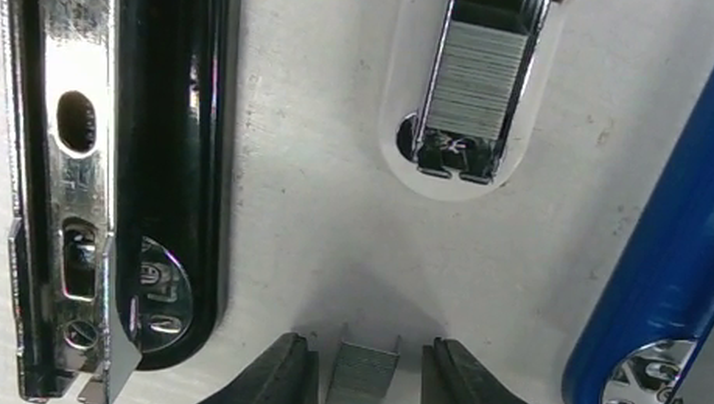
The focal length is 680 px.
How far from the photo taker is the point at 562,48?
122 millimetres

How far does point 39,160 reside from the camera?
0.105 m

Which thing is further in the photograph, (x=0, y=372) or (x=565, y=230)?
(x=0, y=372)

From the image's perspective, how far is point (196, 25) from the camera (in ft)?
0.384

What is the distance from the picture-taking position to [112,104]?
101 mm

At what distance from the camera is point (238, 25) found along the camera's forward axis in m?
0.123

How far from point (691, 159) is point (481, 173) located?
42mm

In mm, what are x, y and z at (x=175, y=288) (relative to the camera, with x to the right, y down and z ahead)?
(-36, 17, 134)

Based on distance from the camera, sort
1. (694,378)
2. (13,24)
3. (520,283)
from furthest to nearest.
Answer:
(520,283) → (694,378) → (13,24)

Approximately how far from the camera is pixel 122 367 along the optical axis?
0.120m

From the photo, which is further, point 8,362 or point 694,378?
point 8,362

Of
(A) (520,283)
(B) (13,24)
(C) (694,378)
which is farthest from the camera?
(A) (520,283)

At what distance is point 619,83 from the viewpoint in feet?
0.406

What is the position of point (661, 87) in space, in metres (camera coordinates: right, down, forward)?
(0.056, -0.021, 0.124)

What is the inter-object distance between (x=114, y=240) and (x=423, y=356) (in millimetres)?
71

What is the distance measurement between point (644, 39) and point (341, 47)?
0.054m

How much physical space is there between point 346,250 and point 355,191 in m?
0.013

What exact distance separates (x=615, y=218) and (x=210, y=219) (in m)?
0.080

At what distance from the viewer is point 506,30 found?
0.103 m

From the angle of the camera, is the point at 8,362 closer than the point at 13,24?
No

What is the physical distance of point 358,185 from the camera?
0.134m

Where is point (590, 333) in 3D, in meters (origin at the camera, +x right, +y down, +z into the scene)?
(0.050, 0.028, 0.141)
